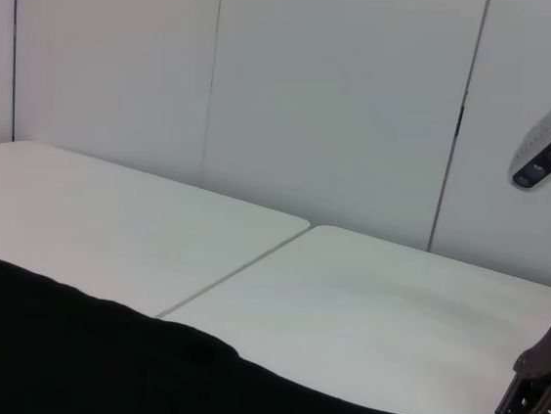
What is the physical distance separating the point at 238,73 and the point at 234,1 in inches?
4.07

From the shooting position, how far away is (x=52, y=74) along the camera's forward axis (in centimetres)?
103.5

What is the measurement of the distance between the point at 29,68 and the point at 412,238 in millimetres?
716

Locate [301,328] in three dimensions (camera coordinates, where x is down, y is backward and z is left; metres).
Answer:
(0.115, -0.564, -0.024)

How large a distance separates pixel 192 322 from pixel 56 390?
0.506 feet

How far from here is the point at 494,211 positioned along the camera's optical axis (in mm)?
812

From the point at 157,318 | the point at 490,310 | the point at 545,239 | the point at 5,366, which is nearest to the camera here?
the point at 5,366

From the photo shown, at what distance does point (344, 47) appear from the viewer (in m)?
0.839

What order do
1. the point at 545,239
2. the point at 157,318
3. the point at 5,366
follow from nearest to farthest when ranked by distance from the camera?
the point at 5,366, the point at 157,318, the point at 545,239

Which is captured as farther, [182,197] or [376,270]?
[182,197]

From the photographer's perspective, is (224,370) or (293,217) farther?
(293,217)

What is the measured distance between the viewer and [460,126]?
80.3 centimetres

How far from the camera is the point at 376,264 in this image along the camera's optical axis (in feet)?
2.488

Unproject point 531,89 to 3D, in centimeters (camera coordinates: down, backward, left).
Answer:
(-14.8, -76.2, -32.3)

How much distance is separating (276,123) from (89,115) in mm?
347

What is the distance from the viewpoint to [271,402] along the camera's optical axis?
1.380 ft

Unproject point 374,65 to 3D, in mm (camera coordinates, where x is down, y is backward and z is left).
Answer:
(-196, -829, -137)

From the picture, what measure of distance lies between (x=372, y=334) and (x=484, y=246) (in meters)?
0.326

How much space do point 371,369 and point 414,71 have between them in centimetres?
45.1

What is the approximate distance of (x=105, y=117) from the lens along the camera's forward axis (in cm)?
101.5

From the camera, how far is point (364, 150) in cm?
86.0

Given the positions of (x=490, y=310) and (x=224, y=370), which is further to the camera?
(x=490, y=310)

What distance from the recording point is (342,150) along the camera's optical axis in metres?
0.873
